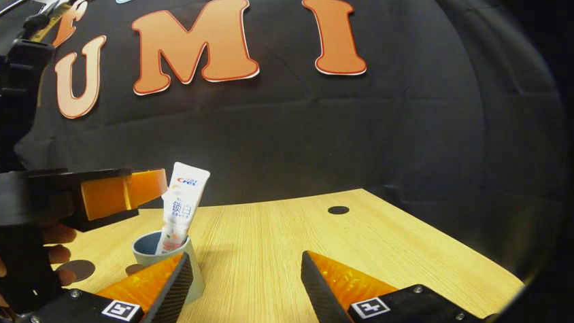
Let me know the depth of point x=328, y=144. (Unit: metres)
0.585
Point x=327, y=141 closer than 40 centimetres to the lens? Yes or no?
no
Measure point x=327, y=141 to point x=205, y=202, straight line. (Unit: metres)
0.397
